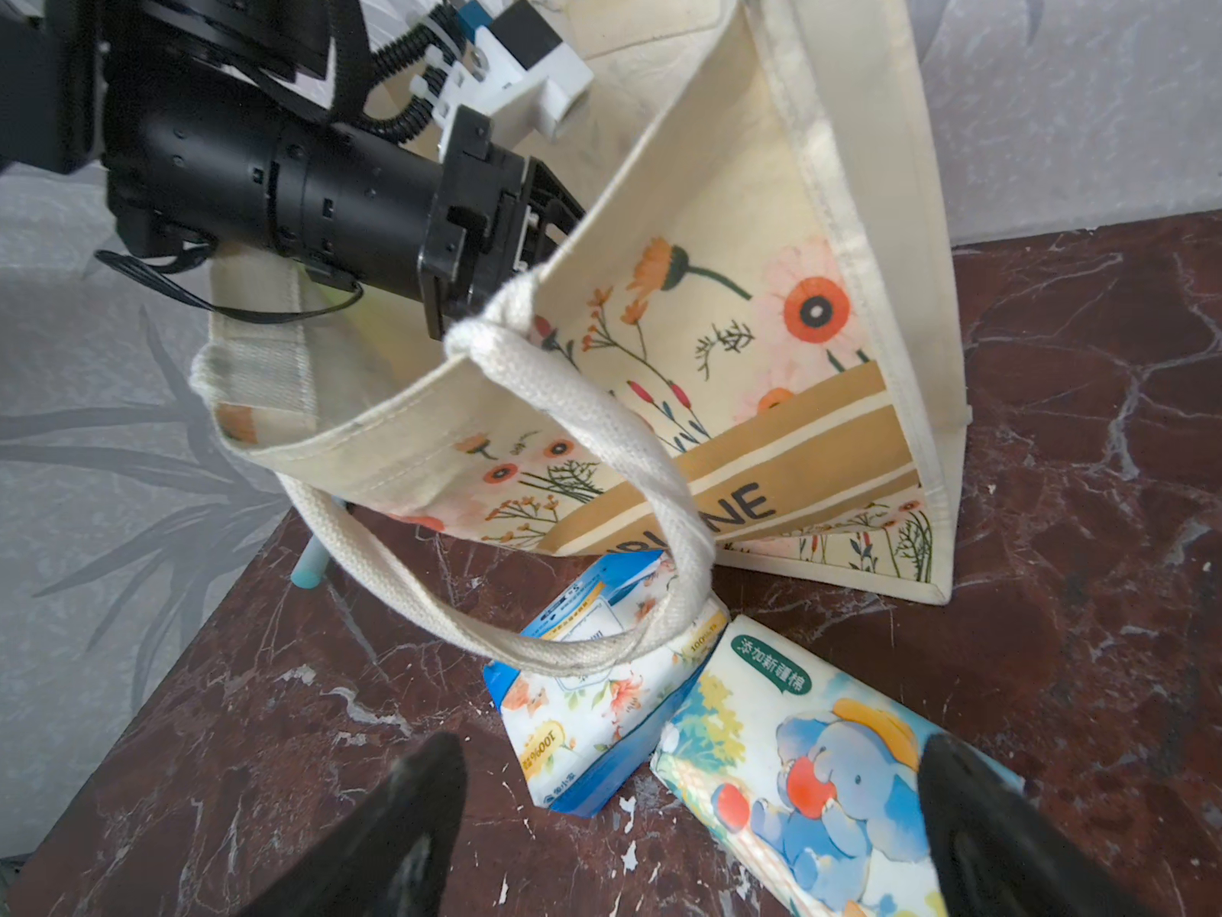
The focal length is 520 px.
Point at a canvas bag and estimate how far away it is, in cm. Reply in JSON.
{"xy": [741, 307], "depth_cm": 18.1}
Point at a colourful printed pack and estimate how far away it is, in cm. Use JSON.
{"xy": [788, 753], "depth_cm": 23.4}
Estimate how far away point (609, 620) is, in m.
0.297
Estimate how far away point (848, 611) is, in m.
0.321
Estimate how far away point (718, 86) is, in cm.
12.2
